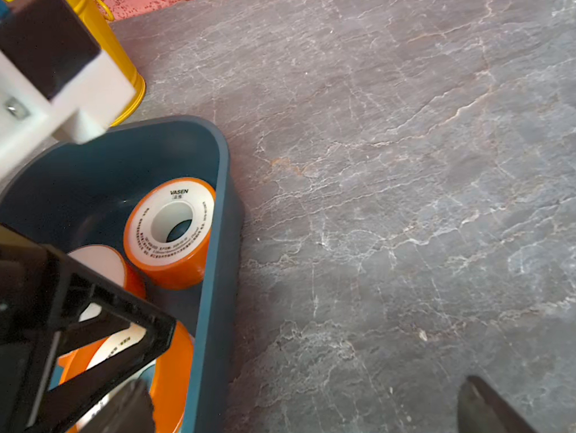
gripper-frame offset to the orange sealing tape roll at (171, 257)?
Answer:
Left by 8.3 cm, down by 6.1 cm, forward by 13.7 cm
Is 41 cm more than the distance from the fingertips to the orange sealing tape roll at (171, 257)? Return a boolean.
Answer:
True
